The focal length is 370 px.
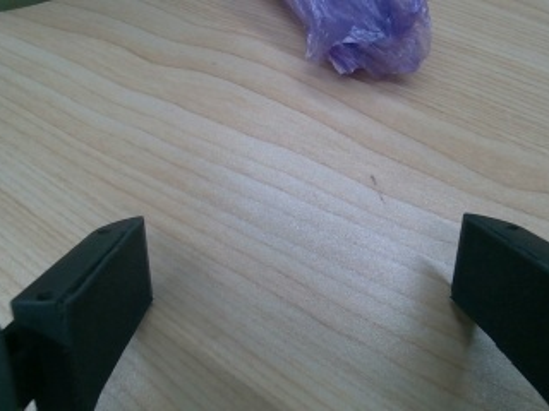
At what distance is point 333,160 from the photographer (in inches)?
4.82

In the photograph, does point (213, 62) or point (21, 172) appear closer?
point (21, 172)

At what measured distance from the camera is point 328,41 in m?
0.131

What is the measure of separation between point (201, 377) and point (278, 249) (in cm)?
3.9

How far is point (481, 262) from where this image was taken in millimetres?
77

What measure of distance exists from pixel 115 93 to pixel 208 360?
101mm

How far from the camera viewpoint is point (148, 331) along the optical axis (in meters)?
0.095

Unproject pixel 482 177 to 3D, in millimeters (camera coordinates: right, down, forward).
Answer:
(67, -9, 120)

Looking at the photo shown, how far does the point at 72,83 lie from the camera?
138mm

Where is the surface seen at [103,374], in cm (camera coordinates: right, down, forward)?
(-3.0, 3.0, 6.5)

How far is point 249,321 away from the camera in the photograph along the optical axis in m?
0.096

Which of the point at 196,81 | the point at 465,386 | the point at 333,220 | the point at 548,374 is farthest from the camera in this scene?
the point at 196,81

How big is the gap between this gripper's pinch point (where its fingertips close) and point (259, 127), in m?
0.039

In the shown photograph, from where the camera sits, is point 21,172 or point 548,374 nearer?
point 548,374

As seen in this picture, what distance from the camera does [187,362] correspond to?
0.090m

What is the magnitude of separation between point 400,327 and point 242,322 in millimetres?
41

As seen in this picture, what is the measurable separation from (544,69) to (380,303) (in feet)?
0.391

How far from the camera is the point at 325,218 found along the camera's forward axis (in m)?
0.112

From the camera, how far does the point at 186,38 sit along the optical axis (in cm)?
15.1

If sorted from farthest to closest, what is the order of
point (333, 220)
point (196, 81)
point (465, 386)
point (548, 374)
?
point (196, 81)
point (333, 220)
point (465, 386)
point (548, 374)

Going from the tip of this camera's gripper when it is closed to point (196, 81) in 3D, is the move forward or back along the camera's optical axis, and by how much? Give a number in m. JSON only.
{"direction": "forward", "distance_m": 0.027}

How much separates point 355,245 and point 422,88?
0.071 meters

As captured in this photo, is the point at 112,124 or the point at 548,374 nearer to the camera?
the point at 548,374

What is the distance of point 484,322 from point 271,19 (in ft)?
0.455

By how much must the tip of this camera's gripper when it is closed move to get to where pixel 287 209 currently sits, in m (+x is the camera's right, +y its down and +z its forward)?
(-0.003, -0.005, 0.001)

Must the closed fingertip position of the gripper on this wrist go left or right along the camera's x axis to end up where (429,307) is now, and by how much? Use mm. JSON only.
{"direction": "right", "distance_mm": 34}

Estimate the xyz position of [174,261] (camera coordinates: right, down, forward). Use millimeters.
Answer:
(-28, 16, 104)
